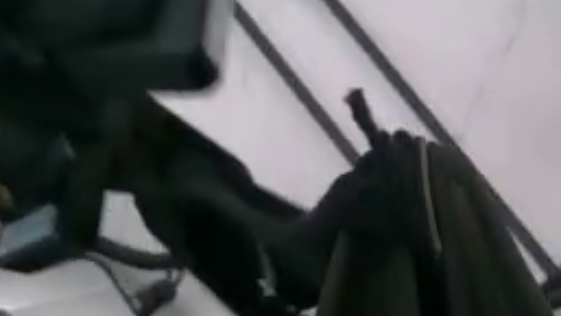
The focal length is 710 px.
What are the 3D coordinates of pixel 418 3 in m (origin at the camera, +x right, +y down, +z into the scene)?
(0.229, -0.256, 1.172)

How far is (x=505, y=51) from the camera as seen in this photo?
1162 millimetres

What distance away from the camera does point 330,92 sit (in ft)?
3.547

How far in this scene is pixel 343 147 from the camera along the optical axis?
3.431 ft

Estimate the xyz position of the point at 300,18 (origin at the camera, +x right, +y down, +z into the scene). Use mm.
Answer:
(33, -217, 1123)

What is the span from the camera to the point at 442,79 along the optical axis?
1.121 metres

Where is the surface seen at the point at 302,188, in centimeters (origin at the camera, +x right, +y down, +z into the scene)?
(3.3, 4.4, 101.2)

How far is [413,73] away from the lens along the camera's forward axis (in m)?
1.117

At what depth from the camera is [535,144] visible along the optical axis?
3.612ft

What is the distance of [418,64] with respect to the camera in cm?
112.6

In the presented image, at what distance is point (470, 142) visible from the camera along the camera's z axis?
3.565 feet

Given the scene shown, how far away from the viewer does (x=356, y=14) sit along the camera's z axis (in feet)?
3.749
